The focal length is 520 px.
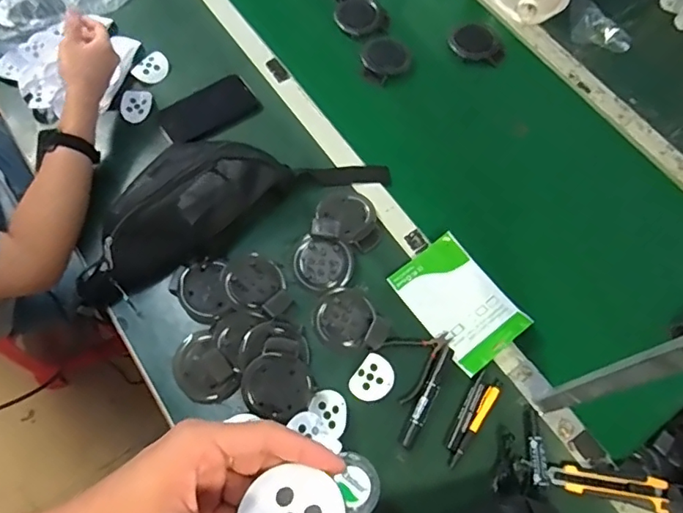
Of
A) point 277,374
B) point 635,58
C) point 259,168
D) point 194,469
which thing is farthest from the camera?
point 635,58

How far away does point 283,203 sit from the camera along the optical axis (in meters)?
0.794

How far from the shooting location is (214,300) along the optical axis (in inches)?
28.35

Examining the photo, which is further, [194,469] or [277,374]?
[277,374]

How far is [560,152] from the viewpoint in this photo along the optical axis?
2.753ft

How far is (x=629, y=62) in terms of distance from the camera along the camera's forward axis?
3.077ft

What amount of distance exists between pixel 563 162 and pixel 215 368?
0.611 m

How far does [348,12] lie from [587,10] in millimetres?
452

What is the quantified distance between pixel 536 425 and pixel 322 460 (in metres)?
0.470

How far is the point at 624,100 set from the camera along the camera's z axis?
90.8 centimetres

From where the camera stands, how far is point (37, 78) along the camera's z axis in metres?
0.850

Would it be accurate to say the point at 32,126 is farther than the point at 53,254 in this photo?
Yes

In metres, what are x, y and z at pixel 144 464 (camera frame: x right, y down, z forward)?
(-0.104, 0.110, 0.276)

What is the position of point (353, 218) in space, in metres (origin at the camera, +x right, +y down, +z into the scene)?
(0.018, -0.057, 0.775)

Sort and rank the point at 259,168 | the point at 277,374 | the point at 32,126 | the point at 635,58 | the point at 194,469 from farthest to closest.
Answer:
the point at 635,58 > the point at 32,126 > the point at 259,168 > the point at 277,374 > the point at 194,469

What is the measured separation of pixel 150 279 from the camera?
2.422 feet

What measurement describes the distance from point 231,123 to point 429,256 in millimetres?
392

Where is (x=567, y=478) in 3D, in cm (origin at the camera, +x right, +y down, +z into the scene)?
(28.0, 27.5, 64.8)

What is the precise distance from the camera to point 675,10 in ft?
3.196

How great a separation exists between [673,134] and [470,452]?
2.077 ft

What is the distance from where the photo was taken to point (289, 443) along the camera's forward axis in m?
0.295

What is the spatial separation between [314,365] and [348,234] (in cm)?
19.6
